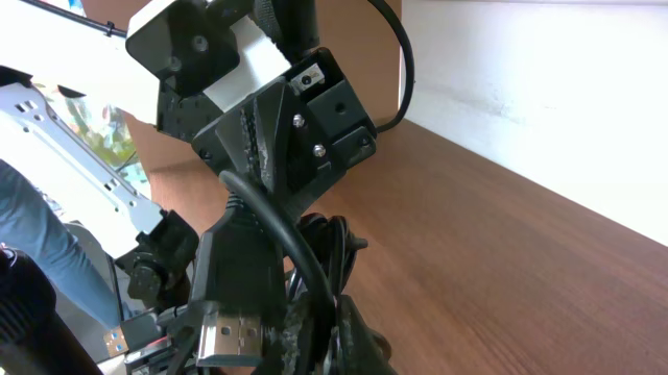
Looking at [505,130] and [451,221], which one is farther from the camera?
[505,130]

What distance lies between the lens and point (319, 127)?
0.201 metres

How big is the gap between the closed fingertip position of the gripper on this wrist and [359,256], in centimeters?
50.7

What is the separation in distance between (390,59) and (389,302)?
31.84 inches

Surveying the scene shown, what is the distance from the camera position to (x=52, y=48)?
0.281 m

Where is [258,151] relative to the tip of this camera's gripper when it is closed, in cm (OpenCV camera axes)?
(-3.4, -5.2, 6.7)

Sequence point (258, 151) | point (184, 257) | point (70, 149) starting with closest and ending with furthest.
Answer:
point (258, 151)
point (70, 149)
point (184, 257)

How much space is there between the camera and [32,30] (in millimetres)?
276

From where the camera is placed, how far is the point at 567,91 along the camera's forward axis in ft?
2.168

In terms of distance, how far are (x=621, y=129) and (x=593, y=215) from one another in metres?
0.170

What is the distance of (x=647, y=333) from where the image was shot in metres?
0.443

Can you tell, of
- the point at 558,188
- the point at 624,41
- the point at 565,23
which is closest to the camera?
the point at 624,41

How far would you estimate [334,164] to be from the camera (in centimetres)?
20.1

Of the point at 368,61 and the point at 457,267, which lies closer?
the point at 457,267

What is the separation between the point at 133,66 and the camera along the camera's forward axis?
27.7 centimetres

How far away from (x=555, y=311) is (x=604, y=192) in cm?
31.4

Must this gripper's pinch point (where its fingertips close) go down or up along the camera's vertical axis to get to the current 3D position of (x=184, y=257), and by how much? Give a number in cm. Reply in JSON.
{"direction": "down", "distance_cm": 5.3}

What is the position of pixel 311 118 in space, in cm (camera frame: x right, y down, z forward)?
(-1.1, -4.0, 19.6)

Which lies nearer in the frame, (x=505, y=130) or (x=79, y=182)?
(x=79, y=182)

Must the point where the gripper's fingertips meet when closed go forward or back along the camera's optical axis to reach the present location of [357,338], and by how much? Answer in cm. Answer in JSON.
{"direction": "back", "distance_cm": 2.8}

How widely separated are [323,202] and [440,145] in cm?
42.4

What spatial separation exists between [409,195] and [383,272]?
9.66 inches

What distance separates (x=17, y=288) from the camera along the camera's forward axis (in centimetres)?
13.4

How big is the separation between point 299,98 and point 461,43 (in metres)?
0.823

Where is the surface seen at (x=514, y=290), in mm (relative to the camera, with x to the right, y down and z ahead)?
(280, 158, 515)

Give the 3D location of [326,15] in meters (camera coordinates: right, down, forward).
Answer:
(-0.013, -0.468, 0.916)

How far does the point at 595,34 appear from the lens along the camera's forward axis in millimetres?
594
